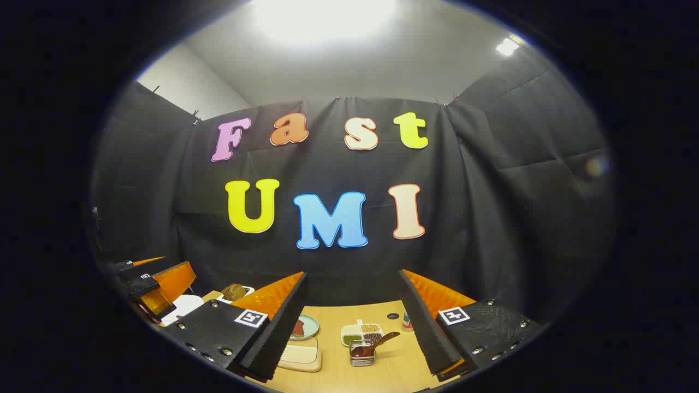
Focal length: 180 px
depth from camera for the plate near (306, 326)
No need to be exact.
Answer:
52 cm
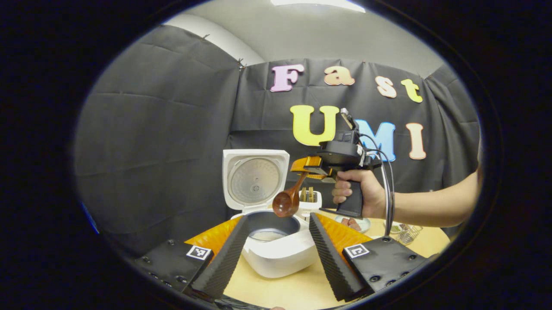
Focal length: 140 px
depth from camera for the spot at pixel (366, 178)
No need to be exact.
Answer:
20 cm
